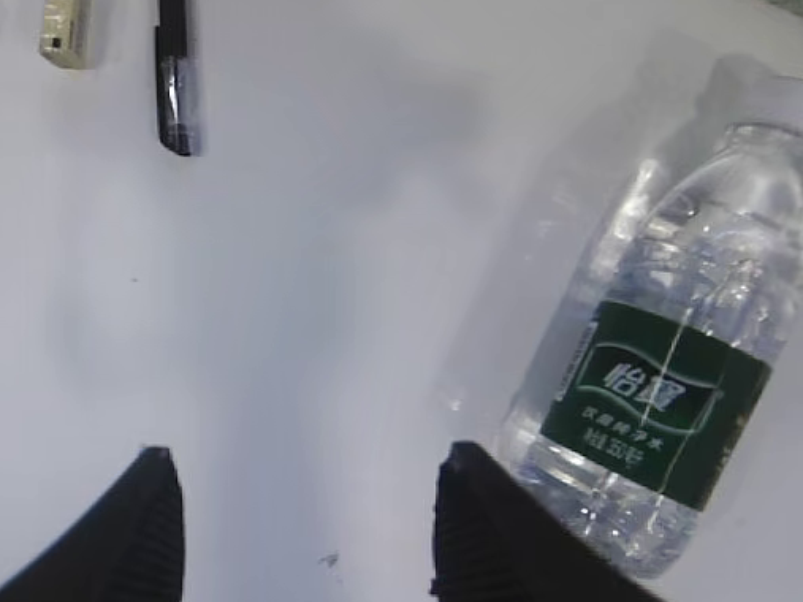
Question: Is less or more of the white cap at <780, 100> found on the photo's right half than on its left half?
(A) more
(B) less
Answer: A

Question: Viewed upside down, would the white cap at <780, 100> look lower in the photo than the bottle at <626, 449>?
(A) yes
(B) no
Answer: A

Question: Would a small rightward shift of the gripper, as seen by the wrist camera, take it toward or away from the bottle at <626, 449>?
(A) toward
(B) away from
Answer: A

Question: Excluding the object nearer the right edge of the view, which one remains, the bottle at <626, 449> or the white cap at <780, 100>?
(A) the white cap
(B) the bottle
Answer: B

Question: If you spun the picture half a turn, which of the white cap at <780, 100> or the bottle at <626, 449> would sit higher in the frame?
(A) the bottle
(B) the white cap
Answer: A

